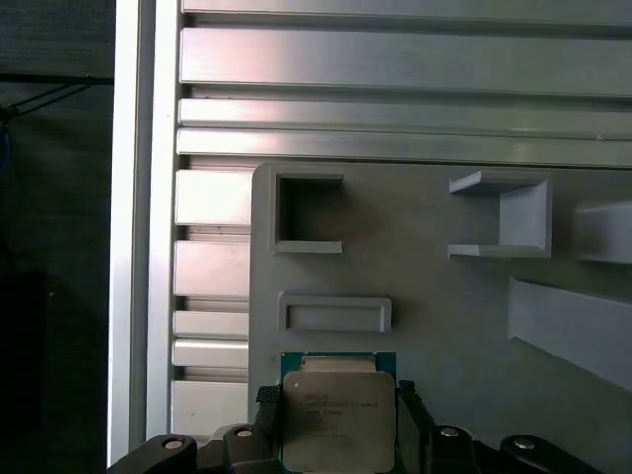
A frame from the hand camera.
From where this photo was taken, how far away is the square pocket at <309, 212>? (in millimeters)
211

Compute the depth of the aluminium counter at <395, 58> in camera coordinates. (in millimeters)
218

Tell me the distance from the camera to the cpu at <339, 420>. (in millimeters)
146

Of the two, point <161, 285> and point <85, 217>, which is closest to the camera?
point <161, 285>

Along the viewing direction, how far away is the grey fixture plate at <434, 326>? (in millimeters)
213

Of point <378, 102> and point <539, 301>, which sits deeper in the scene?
point <378, 102>

